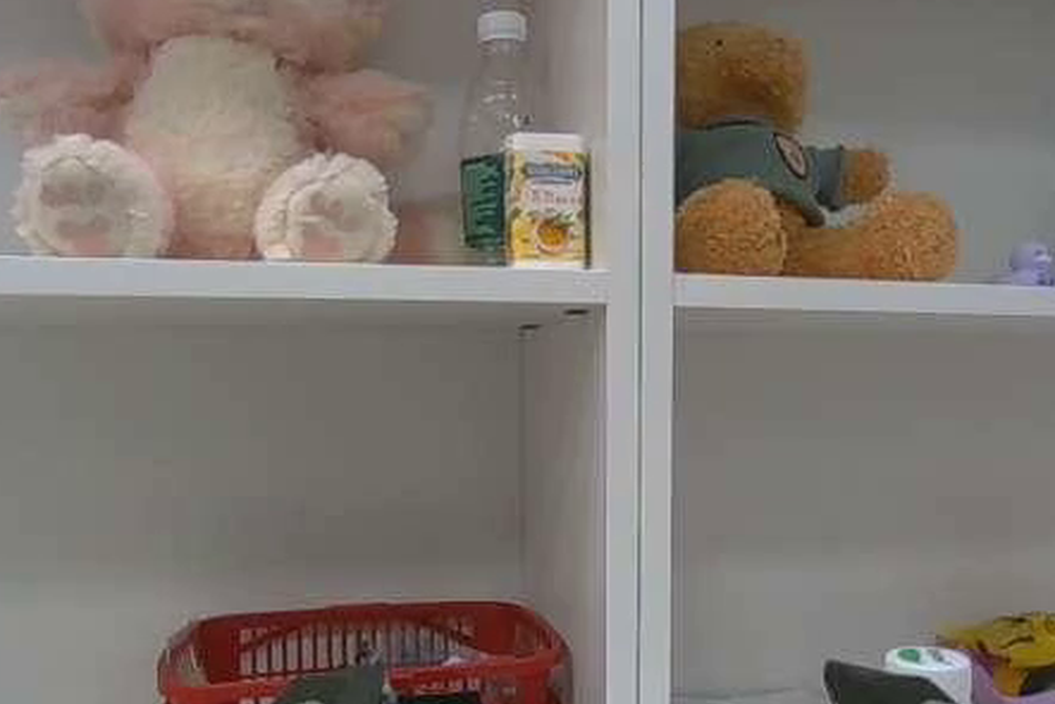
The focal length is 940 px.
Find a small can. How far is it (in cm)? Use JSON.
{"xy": [550, 161], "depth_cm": 52.4}
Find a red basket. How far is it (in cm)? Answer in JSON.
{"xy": [235, 662], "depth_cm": 67.7}
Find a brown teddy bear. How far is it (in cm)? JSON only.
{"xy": [760, 194], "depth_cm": 54.0}
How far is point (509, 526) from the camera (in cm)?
74.5
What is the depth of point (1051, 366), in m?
0.846
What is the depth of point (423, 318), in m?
0.600
